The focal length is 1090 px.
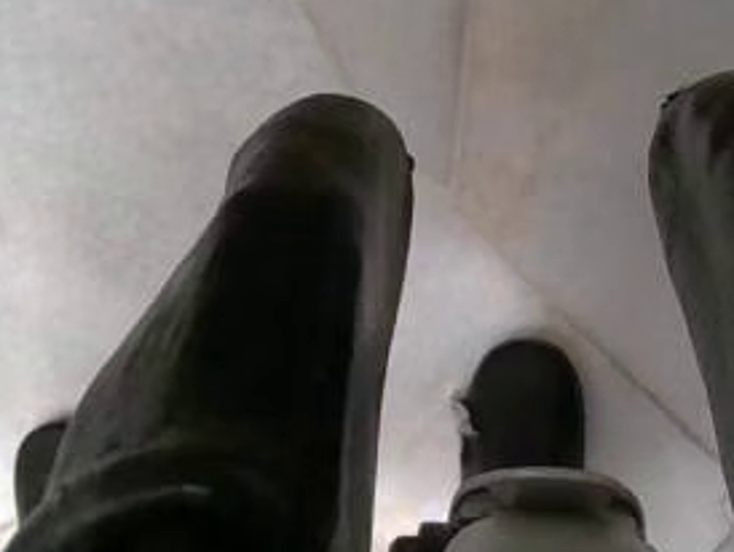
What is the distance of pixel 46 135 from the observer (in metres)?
0.70

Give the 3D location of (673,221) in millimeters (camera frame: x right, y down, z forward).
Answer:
(29, -5, 101)

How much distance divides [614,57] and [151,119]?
0.29 m

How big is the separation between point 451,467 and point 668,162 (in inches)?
22.66

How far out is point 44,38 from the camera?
0.69 metres

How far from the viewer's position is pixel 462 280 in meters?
0.66

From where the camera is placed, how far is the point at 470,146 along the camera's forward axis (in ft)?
2.15

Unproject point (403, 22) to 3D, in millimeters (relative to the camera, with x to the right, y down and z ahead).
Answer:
(23, -155, 657)

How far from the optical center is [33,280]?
702 millimetres

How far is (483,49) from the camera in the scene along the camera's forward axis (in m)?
0.65

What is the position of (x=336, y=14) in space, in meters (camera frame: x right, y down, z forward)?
(-0.018, -0.161, 0.663)

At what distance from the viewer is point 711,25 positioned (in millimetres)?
630

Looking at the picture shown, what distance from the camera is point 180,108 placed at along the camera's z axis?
682mm

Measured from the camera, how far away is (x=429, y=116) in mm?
657
